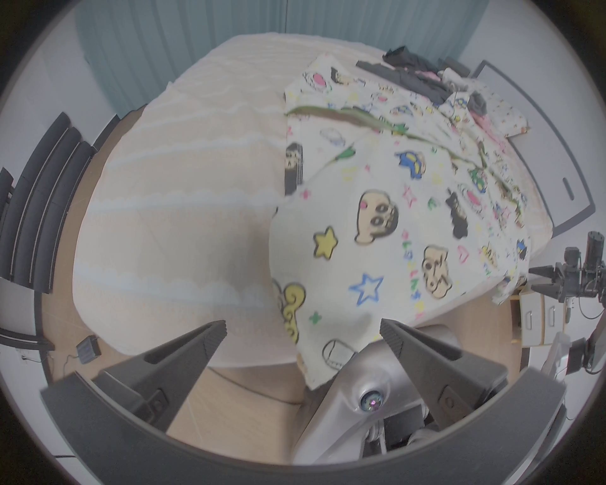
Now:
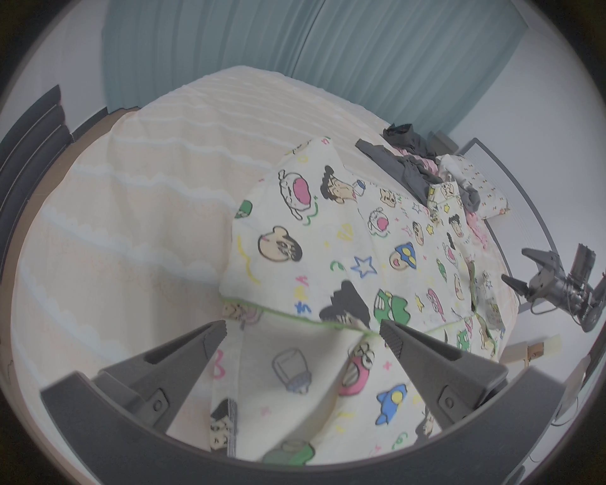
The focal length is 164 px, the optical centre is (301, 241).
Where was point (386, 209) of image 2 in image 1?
[385, 94]
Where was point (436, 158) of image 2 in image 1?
[439, 72]
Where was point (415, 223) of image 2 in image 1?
[413, 103]
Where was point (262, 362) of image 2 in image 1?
[314, 131]
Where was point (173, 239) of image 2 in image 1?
[250, 103]
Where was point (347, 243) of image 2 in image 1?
[354, 100]
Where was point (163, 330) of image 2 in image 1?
[254, 127]
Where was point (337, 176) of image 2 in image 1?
[341, 74]
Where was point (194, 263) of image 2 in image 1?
[266, 108]
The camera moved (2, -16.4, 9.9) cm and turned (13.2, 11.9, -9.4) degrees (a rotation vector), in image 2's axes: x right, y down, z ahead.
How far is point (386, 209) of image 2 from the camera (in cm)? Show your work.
Same point in image 1: (385, 94)
Lens distortion: too large to triangulate
Depth by eye ≈ 24.8 cm
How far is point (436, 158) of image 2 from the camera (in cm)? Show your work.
Same point in image 1: (439, 72)
Lens distortion: too large to triangulate
Depth by eye ≈ 52.3 cm
